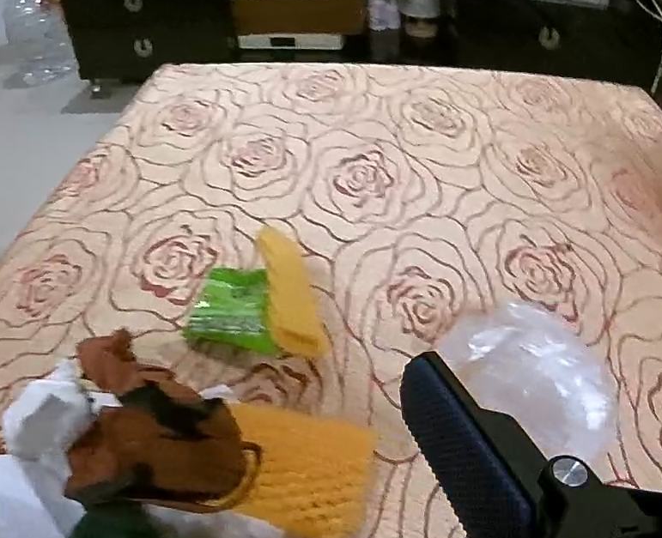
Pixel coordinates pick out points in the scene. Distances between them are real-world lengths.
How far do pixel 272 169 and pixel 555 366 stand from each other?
0.294 metres

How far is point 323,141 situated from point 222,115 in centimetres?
11.8

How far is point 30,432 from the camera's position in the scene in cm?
18.2

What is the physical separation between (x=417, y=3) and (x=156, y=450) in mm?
1444

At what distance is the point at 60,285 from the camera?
33.7 centimetres

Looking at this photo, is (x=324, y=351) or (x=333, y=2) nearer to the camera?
(x=324, y=351)

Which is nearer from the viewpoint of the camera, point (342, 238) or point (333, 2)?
point (342, 238)

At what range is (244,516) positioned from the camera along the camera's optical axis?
22.7 cm

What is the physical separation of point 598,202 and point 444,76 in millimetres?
258

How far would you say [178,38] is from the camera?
4.306 ft

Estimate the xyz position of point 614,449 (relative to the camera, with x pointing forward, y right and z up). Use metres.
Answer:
(0.250, 0.162, -0.099)

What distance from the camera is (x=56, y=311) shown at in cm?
32.0

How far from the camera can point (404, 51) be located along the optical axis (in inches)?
55.03

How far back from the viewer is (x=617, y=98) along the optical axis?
545 millimetres

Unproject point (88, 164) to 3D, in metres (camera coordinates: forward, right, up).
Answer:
(0.452, -0.225, 0.098)

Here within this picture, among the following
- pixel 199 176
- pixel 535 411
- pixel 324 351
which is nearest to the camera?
pixel 535 411

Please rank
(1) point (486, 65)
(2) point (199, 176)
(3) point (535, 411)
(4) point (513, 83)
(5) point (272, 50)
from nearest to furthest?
(3) point (535, 411) < (2) point (199, 176) < (4) point (513, 83) < (1) point (486, 65) < (5) point (272, 50)

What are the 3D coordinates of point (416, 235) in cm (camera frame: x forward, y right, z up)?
(37.7, 6.2, 2.3)

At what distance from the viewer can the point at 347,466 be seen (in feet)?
0.754

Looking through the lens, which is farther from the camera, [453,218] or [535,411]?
[453,218]

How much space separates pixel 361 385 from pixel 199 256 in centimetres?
15.1

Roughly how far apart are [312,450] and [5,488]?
0.142 metres

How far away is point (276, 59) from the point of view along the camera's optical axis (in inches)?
53.83
